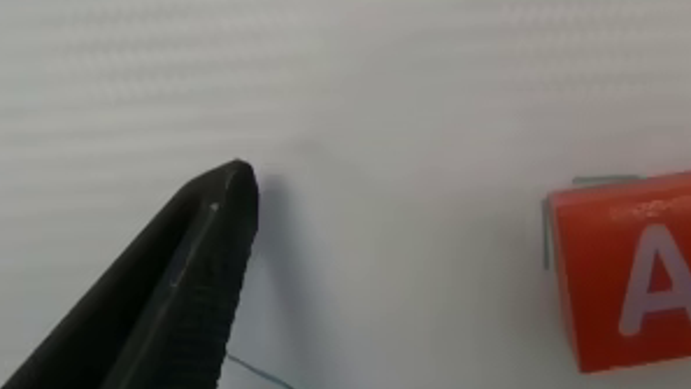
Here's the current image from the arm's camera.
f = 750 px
Find the depth of the block at <657, 269>.
A. 76cm
B. 22cm
C. 41cm
D. 11cm
-> D.
Compute the depth of the spot at pixel <682, 348> in camera coordinates.
A. 12cm
B. 24cm
-> A.
From where this photo was taken, how far away is the spot at pixel <522, 71>?
A. 9cm
B. 6cm
C. 13cm
D. 5cm
-> C.
what depth is the spot at pixel <136, 24> at
A. 9cm
B. 14cm
-> B.
Which is the more faraway one, the spot at pixel <57, 357> or the spot at pixel <429, 203>?
A. the spot at pixel <57, 357>
B. the spot at pixel <429, 203>
-> B.
